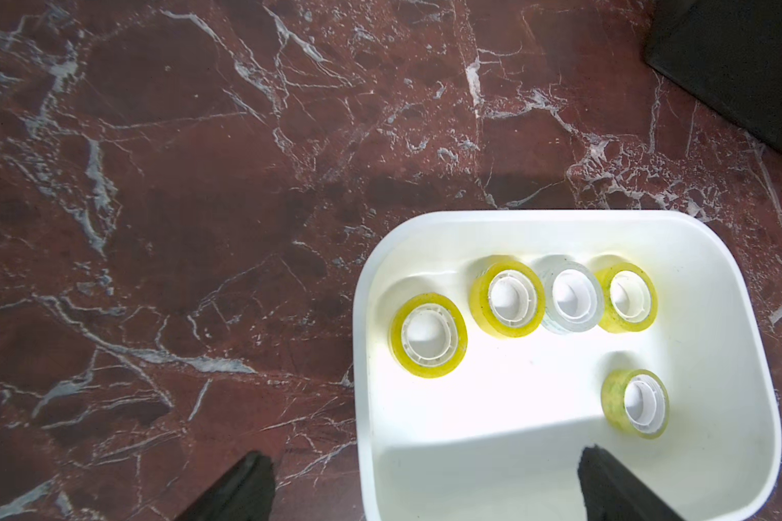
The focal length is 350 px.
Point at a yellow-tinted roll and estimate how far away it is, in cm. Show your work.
Position in the image: (636, 294)
Opposite edges: (624, 262), (629, 331)
Apparent span = √((629 - 624)² + (331 - 262)²) = 69 px
Real span ≈ 4.7 cm
Depth = focal length · real span / apparent span = 350 · 4.7 / 69 = 23.8 cm
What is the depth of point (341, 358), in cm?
21.5
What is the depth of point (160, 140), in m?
0.216
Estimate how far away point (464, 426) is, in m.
0.222
